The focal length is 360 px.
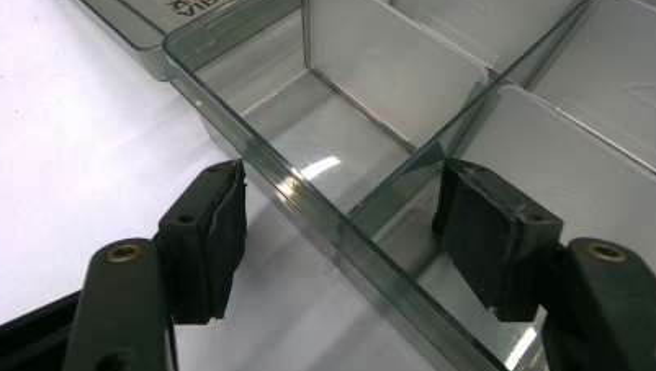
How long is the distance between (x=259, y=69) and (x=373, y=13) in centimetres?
4.9

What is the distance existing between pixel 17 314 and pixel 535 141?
0.472 ft

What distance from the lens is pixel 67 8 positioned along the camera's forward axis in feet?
0.512

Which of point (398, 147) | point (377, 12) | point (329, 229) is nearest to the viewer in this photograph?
point (329, 229)

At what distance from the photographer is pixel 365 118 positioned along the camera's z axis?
127mm

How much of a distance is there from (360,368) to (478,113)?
0.235 feet

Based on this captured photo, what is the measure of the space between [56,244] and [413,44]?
4.70 inches

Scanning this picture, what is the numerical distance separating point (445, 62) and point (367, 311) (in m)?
0.069

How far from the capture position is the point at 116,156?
0.121m

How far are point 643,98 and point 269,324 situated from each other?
126mm

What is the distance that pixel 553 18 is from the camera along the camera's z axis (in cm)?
10.9

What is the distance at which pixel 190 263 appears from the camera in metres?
0.062

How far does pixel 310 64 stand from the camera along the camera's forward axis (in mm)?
134

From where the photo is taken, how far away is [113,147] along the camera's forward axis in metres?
0.123

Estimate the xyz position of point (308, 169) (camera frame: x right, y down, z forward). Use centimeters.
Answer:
(-0.7, -0.5, 11.8)

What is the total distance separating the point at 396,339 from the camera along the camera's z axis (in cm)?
9.6

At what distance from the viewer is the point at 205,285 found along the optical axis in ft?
0.209

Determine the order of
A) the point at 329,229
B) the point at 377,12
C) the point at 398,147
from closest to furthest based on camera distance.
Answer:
the point at 329,229, the point at 377,12, the point at 398,147

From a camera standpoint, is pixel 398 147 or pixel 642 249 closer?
pixel 642 249

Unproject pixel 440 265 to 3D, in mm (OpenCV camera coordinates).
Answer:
(33, 23, 104)

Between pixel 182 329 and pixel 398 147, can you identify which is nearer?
pixel 182 329

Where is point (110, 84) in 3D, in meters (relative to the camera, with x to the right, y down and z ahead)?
(-0.085, -0.040, 0.136)

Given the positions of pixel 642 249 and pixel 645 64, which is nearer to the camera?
pixel 642 249
